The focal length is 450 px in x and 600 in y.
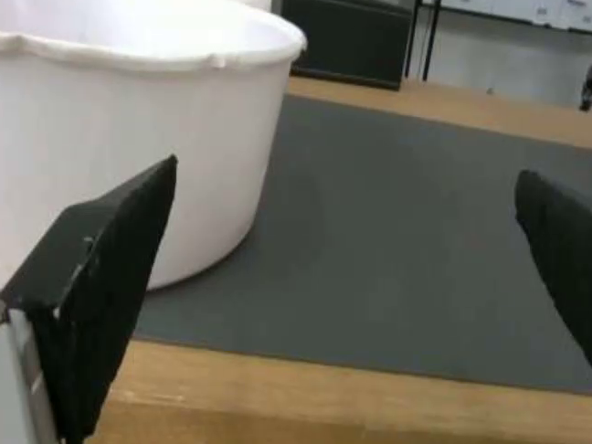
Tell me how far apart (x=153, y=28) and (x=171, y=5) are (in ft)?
0.063

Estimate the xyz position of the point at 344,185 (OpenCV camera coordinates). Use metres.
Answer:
(0.041, -0.023, 0.371)

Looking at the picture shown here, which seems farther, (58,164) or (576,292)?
(58,164)

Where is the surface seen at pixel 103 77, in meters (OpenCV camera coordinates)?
(-0.073, -0.041, 0.168)

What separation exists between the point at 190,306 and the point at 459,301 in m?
0.159

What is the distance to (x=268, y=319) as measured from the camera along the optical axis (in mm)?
235

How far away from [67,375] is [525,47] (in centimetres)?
338.1

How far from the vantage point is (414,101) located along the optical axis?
63.7 cm

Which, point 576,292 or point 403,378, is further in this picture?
point 403,378

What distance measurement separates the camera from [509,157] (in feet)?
1.650

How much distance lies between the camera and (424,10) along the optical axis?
2.681 m

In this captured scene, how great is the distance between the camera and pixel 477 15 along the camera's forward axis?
275.3 cm

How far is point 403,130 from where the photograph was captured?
521 mm

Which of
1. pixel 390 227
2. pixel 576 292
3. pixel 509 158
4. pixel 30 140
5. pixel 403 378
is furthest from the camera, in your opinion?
pixel 509 158

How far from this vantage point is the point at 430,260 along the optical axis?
0.988 ft

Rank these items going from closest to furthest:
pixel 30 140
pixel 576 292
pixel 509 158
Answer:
pixel 576 292, pixel 30 140, pixel 509 158

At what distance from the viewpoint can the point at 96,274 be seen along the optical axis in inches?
3.55

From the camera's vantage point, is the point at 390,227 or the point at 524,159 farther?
the point at 524,159

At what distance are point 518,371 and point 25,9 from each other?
36.6 cm

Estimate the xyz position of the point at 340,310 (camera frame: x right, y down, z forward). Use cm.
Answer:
(2.5, 3.6, 24.9)

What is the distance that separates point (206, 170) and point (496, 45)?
315.5cm

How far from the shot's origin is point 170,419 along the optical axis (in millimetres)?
193

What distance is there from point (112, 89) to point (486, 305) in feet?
0.735
